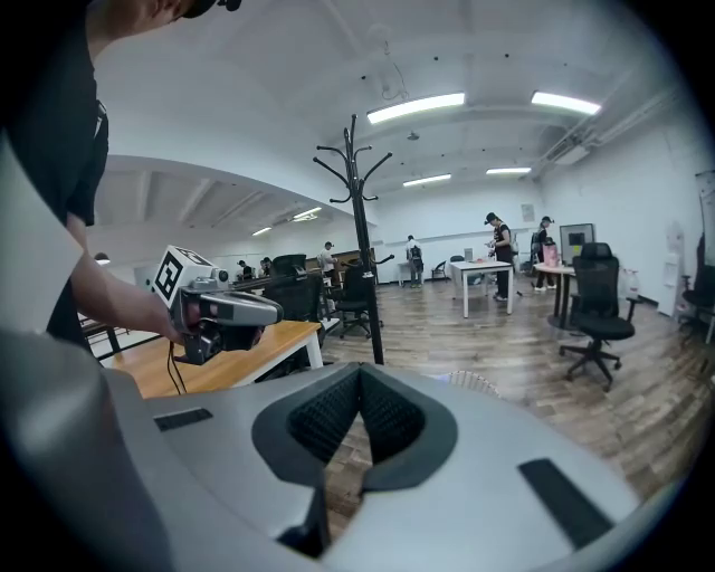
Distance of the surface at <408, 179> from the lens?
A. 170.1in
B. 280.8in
A
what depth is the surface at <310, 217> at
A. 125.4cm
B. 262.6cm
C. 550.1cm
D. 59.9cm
C
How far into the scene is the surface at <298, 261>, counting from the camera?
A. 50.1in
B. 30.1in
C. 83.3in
A
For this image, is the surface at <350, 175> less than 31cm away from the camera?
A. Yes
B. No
B
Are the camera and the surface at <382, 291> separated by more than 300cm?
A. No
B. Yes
B
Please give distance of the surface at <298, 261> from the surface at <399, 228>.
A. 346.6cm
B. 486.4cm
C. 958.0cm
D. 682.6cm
B
